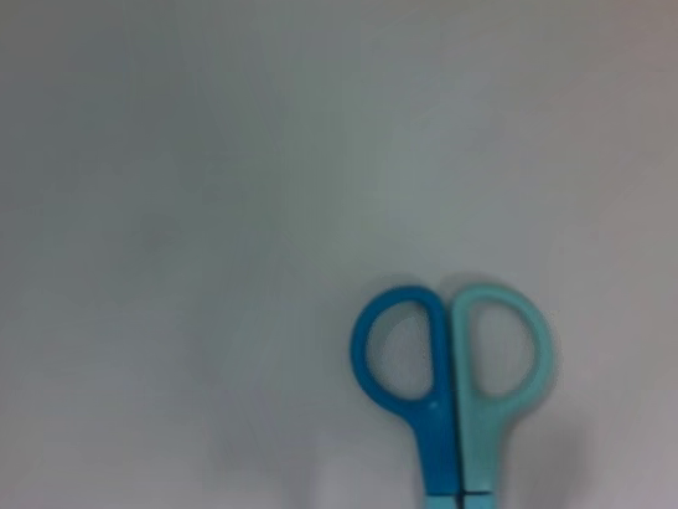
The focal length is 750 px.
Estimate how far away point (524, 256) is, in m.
0.207
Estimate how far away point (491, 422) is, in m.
0.199
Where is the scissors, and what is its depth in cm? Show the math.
Pixel: (459, 450)
Endpoints: (369, 396), (542, 396)
Apparent size = 542 - 369 = 173 px
Physical size ≈ 4.5 cm
Depth = focal length × physical size / apparent size = 750 × 4.5 / 173 = 19.5 cm
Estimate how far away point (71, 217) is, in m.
0.220
